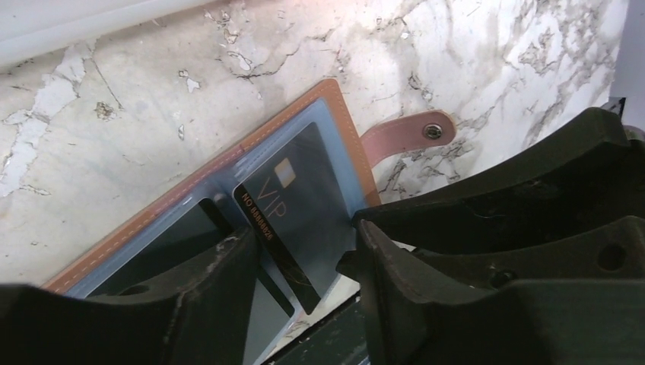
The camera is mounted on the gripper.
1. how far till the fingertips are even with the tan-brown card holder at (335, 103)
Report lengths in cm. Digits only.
5.6
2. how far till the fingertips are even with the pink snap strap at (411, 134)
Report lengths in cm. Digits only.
5.9
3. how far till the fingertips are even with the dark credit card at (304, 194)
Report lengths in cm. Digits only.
1.8
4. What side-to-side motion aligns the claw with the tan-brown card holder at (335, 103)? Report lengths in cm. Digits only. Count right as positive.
+1.2
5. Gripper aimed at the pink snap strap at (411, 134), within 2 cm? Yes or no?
no
